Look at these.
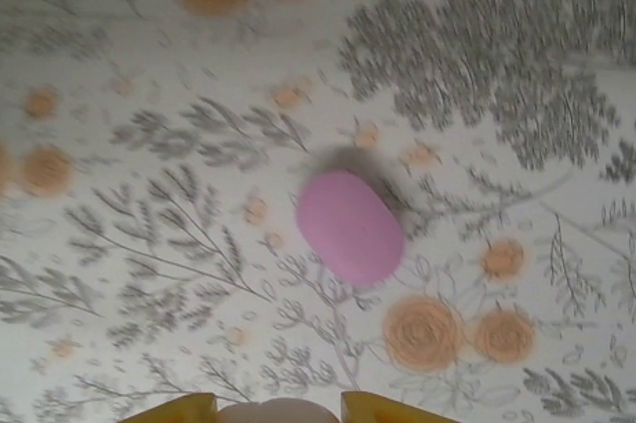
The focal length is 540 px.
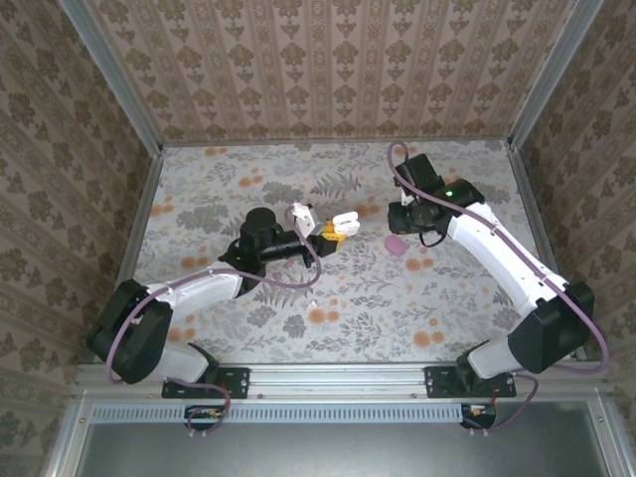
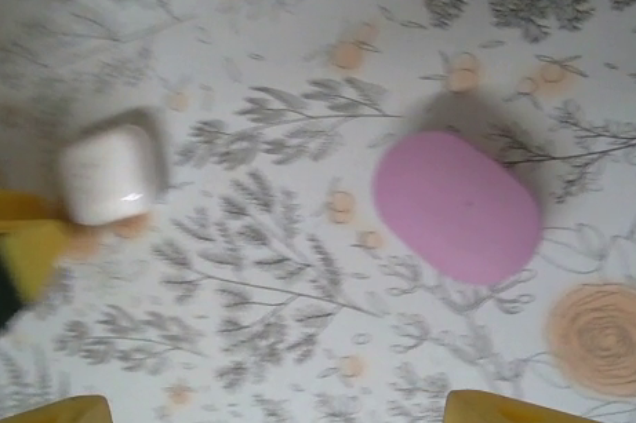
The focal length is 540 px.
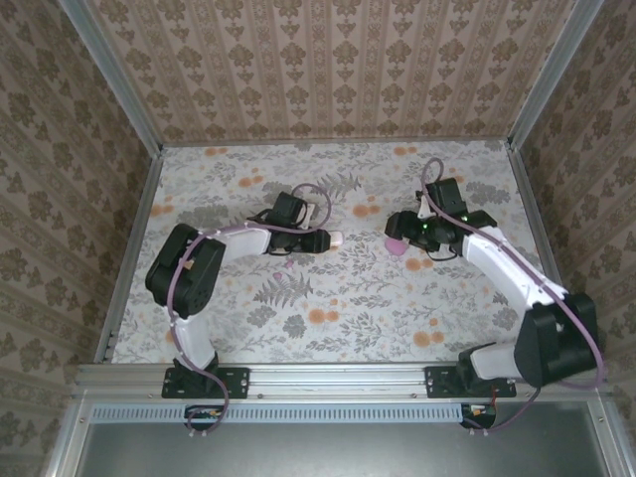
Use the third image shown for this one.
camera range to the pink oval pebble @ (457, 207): 178 mm
